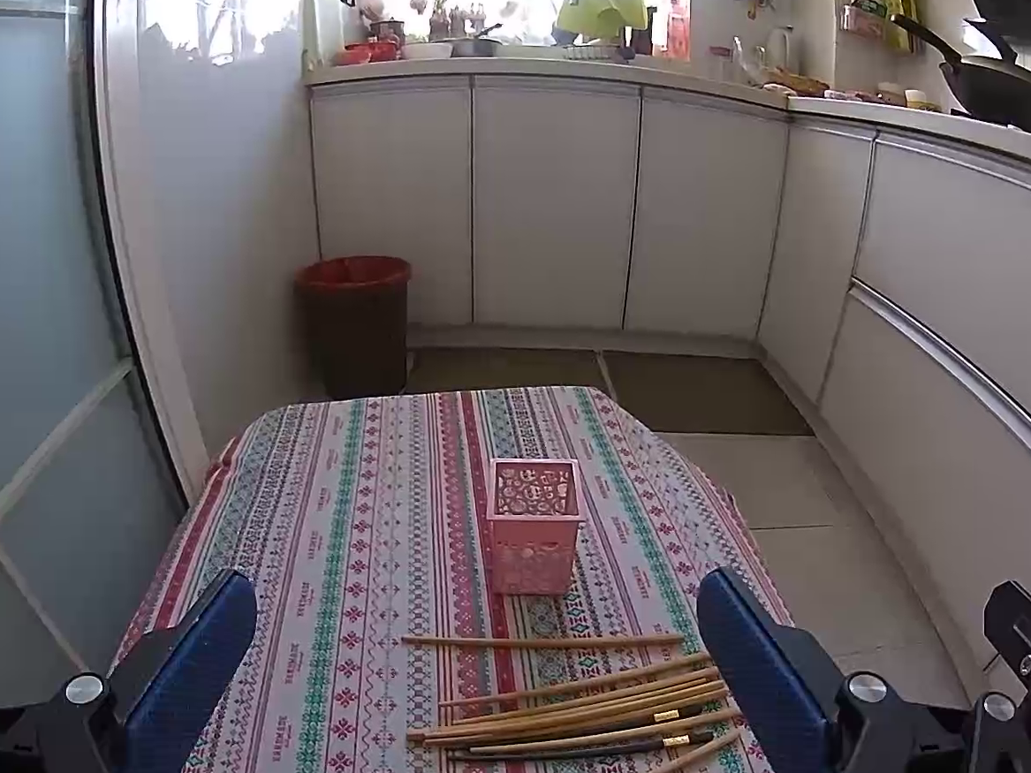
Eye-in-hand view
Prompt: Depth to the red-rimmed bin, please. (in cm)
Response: 111.8 cm

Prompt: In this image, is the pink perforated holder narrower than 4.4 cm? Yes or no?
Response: no

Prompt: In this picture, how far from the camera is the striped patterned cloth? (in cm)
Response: 57.1 cm

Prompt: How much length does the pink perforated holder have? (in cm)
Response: 12.1 cm

